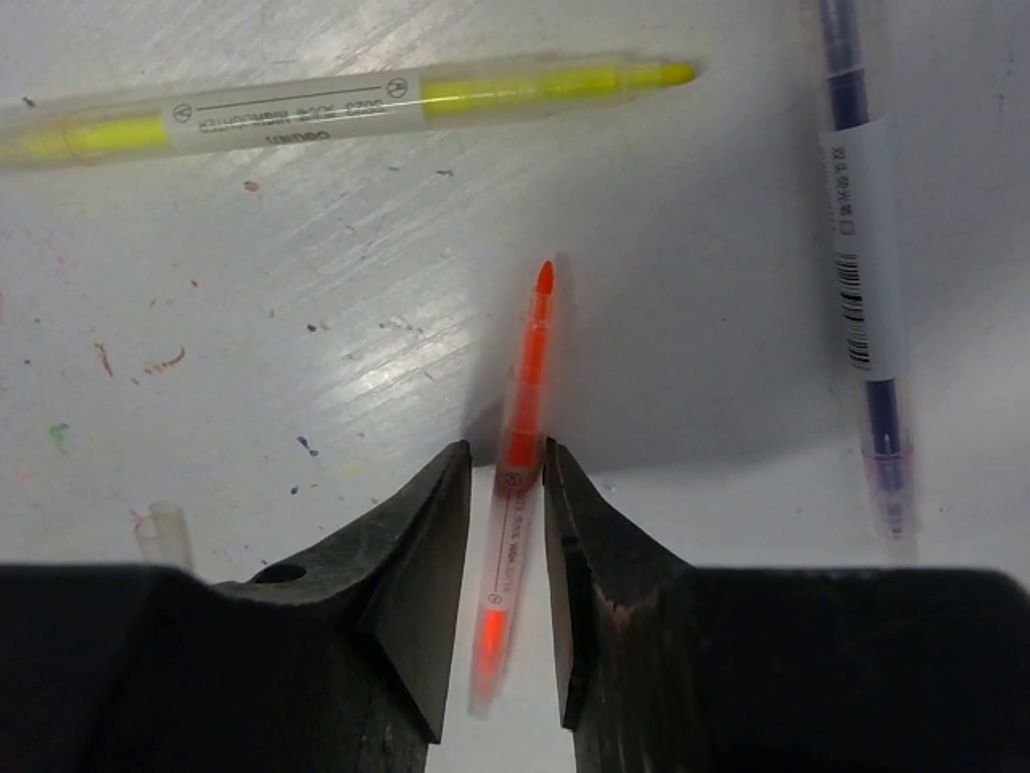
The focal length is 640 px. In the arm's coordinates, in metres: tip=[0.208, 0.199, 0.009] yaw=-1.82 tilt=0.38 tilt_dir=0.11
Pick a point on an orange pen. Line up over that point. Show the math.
Orange pen: at (517, 479)
Going straight down, the gripper lands at: (505, 460)
Error right in the picture: about 0.003 m
Error up in the picture: about -0.005 m
Picture right, in the arm's axes = (cos(yaw), sin(yaw)) = (cos(-1.82), sin(-1.82)) = (-0.247, -0.969)
Picture up, in the arm's axes = (-sin(yaw), cos(yaw)) = (0.969, -0.247)
Move = error right * picture right + error up * picture up = 0.003 * (-0.247, -0.969) + (-0.005) * (0.969, -0.247) = (-0.006, -0.002) m
Target = tip + move = (0.208, 0.199) + (-0.006, -0.002) = (0.202, 0.197) m
Length of the move = sqrt((-0.006)^2 + (-0.002)^2) = 0.006 m
Lined up before moving (within 0.02 m)? 0.006 < 0.02, so yes
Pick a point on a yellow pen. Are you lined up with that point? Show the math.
Yellow pen: at (406, 100)
Going straight down, the gripper lands at: (505, 460)
Error right in the picture: about -0.016 m
Error up in the picture: about 0.078 m
Picture right, in the arm's axes = (cos(yaw), sin(yaw)) = (cos(-1.82), sin(-1.82)) = (-0.247, -0.969)
Picture up, in the arm's axes = (-sin(yaw), cos(yaw)) = (0.969, -0.247)
Move = error right * picture right + error up * picture up = -0.016 * (-0.247, -0.969) + 0.078 * (0.969, -0.247) = (0.080, -0.004) m
Target = tip + move = (0.208, 0.199) + (0.080, -0.004) = (0.288, 0.195) m
Length of the move = sqrt(0.080^2 + (-0.004)^2) = 0.080 m
Lined up (within 0.02 m)? 0.080 >= 0.02, so no
